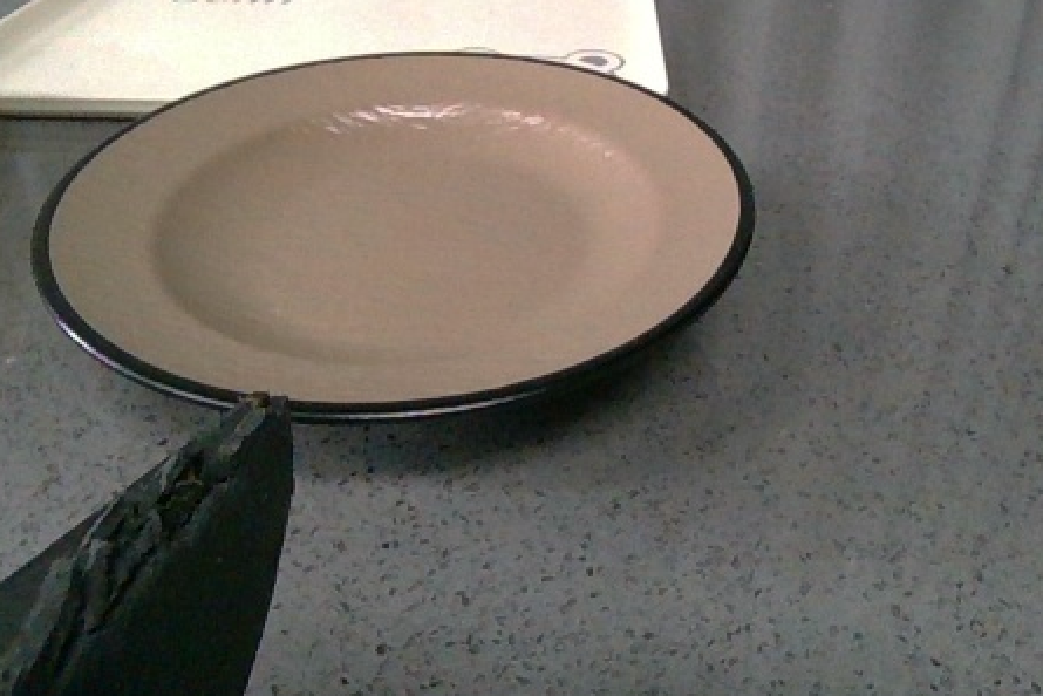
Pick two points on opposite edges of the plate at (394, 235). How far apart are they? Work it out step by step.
True size ≈ 21.3 cm
Edge pixels: (36, 236), (748, 236)
Size in pixels = 748 - 36 = 712 px
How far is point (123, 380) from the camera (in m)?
0.297
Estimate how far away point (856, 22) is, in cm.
61.8
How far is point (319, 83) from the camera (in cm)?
38.7
